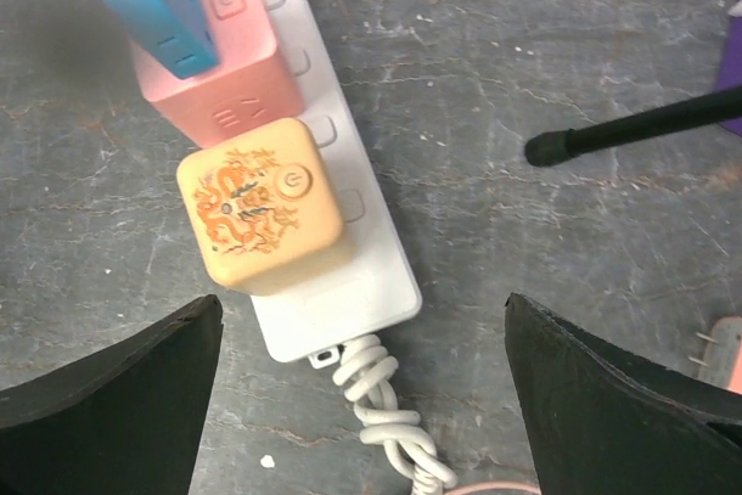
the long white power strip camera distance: 10.0 inches
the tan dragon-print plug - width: 2.2 inches
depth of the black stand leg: 8.3 inches
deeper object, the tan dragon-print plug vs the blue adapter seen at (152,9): The tan dragon-print plug
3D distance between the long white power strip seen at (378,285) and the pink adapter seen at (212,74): 4.7 inches
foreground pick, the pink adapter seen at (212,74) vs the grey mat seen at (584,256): The pink adapter
